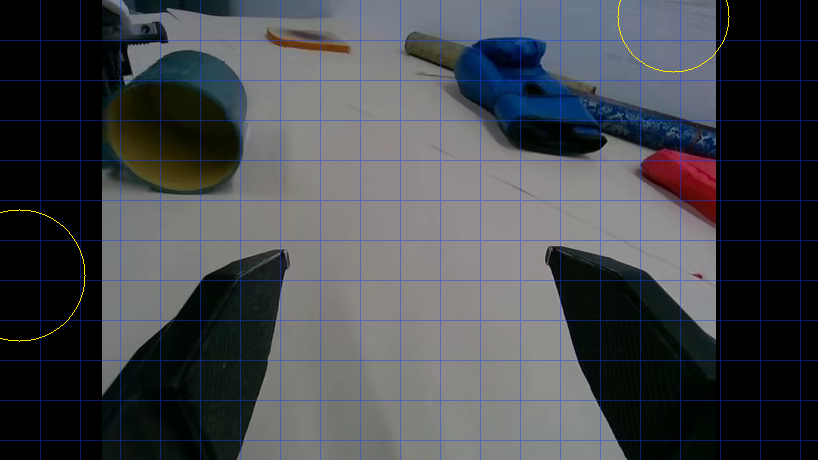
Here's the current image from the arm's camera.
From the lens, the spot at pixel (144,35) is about 27.2 cm away.
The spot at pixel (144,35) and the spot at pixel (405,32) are 67.3 cm apart.
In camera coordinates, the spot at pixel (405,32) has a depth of 84.5 cm.
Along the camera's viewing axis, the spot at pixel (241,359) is 7.3 cm out.
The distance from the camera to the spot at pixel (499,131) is 52.4 cm.
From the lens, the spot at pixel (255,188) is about 29.1 cm away.
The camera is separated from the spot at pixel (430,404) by 17.5 cm.
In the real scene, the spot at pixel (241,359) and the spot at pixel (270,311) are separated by 1.8 cm, point to point.
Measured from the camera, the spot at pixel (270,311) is 9.0 cm away.
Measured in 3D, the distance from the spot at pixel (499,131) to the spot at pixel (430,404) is 42.7 cm.
